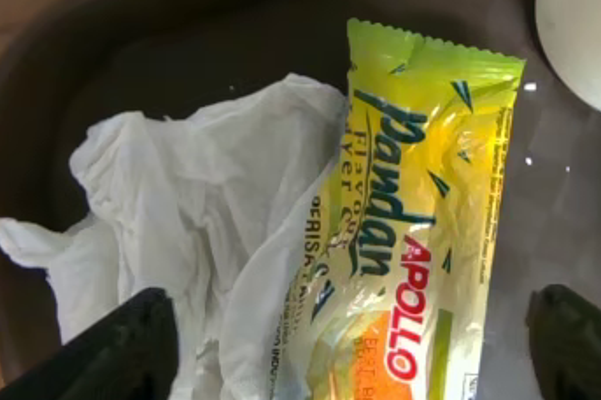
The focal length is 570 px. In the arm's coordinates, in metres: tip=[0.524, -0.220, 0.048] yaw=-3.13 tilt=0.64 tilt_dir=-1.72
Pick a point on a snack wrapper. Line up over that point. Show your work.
Snack wrapper: pixel (382, 323)
Going straight down, the gripper lands at: (333, 300)
Gap right in the image: about 0.011 m
Gap up in the image: about -0.005 m
Image right, in the arm's axes = (cos(yaw), sin(yaw)) = (cos(-3.13), sin(-3.13)) = (-1.000, -0.012)
Image up, in the arm's axes = (-sin(yaw), cos(yaw)) = (0.012, -1.000)
Move = gap right * image right + gap up * image up = 0.011 * (-1.000, -0.012) + (-0.005) * (0.012, -1.000) = (-0.011, 0.005) m
Target = tip + move = (0.524, -0.220) + (-0.011, 0.005) = (0.513, -0.215) m
Distance to move = sqrt((-0.011)^2 + 0.005^2) = 0.012 m
Lined up to begin with (within 0.02 m)? 0.012 < 0.02, so yes
